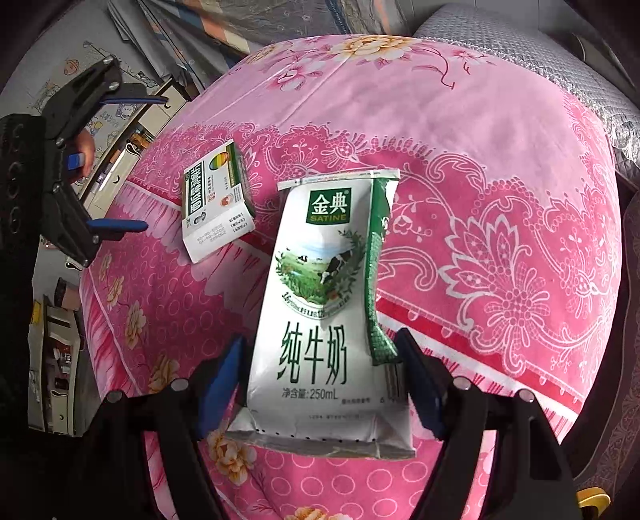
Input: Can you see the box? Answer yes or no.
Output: Yes.
